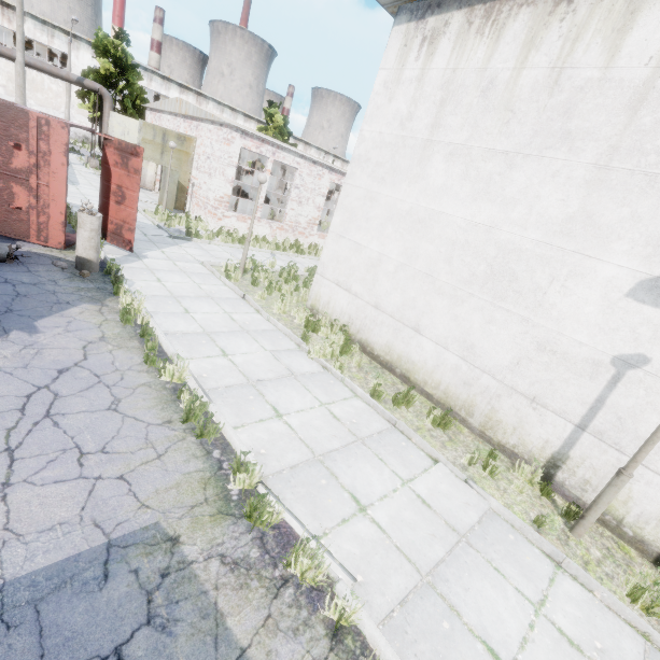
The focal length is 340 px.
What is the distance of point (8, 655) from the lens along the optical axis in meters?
2.37

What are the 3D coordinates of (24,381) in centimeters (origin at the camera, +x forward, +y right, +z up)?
(466, -420, -71)

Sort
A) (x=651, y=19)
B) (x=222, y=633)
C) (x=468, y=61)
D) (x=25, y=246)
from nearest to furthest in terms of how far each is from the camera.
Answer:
(x=222, y=633)
(x=651, y=19)
(x=468, y=61)
(x=25, y=246)

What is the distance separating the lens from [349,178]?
9518 mm

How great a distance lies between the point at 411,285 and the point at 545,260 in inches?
109

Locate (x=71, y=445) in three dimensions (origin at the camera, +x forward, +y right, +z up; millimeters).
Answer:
(4015, -3055, -1360)

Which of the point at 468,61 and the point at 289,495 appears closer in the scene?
the point at 289,495

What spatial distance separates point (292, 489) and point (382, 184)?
24.3ft

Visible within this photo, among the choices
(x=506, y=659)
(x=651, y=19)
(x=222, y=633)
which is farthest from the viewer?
(x=651, y=19)

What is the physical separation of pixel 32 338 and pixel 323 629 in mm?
5949

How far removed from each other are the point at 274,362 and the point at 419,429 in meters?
3.24

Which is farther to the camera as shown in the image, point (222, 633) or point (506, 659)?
point (506, 659)

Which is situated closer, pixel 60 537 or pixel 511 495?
pixel 60 537

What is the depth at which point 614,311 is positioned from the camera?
5.66m

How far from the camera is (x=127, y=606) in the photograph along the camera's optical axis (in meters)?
2.83

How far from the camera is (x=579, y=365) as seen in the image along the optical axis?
19.7 feet

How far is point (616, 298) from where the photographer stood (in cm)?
564

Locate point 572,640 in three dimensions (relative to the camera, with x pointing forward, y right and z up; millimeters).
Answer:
(3832, 2682, -3436)

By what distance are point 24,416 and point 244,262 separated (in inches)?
336

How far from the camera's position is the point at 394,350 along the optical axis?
341 inches

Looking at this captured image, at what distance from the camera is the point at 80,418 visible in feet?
14.5

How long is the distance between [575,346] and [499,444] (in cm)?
238

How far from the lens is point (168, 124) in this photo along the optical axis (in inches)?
834
